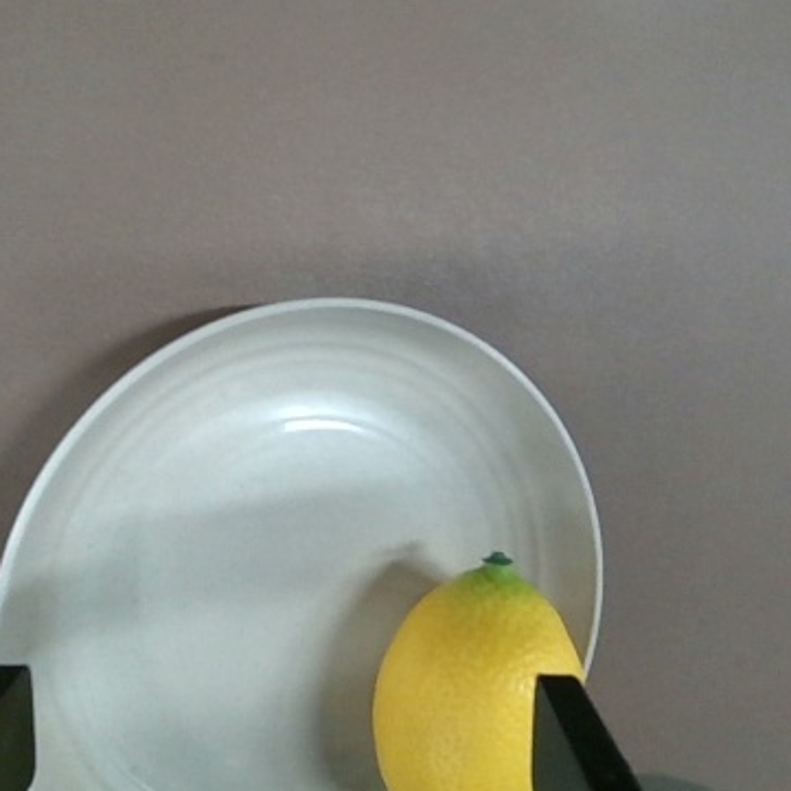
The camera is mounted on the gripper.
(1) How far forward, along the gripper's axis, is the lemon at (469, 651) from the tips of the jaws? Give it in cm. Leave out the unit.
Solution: 7.9
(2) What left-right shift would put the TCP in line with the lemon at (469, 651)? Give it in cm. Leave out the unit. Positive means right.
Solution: +4.8
